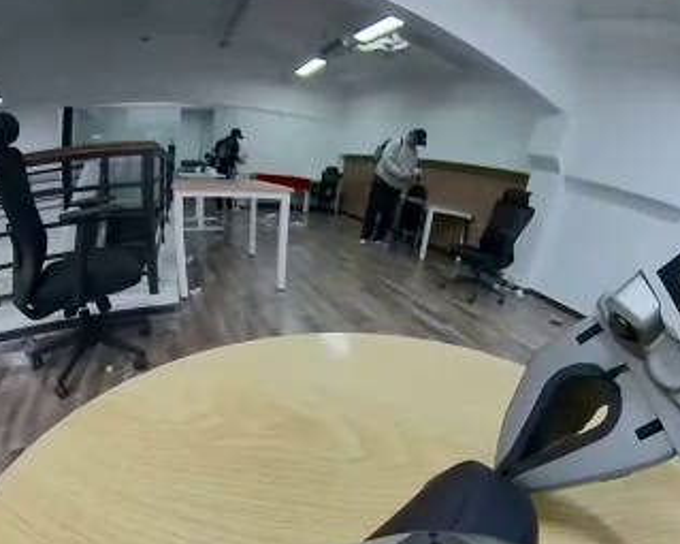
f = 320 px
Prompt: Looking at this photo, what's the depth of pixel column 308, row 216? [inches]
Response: ~251.1 inches

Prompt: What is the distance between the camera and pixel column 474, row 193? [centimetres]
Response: ~426.6 centimetres

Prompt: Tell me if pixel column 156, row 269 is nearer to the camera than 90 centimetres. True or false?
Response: false

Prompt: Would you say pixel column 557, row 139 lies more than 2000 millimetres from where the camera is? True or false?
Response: true

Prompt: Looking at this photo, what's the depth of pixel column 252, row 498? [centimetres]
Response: ~15.8 centimetres

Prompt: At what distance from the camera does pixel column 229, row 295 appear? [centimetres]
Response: ~238.1 centimetres

